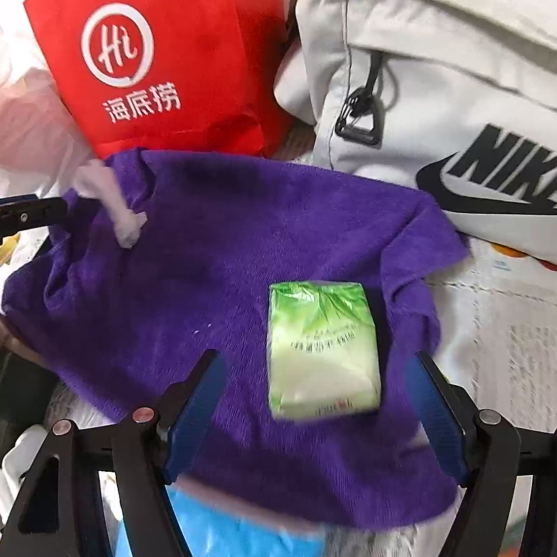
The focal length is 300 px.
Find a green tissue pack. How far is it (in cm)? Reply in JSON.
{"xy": [322, 352], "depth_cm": 14.7}
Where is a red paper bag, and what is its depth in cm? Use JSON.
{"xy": [161, 39], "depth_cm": 15.7}
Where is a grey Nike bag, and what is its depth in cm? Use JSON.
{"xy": [423, 83], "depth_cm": 14.4}
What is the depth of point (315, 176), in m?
0.215
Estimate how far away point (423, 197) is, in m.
0.195
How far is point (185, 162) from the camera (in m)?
0.240
